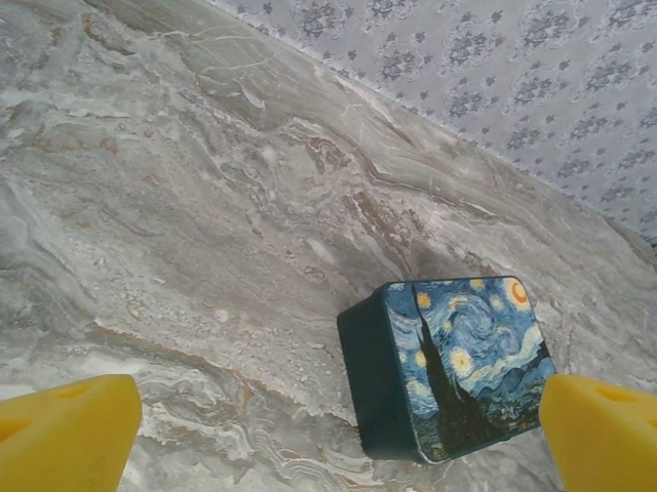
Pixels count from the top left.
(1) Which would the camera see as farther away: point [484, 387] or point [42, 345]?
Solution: Point [484, 387].
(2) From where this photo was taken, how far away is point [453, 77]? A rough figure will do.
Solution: 53 centimetres.
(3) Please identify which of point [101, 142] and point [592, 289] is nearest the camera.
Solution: Point [101, 142].
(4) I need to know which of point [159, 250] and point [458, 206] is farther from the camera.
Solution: Point [458, 206].
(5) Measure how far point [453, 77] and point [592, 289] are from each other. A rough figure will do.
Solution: 37 centimetres.
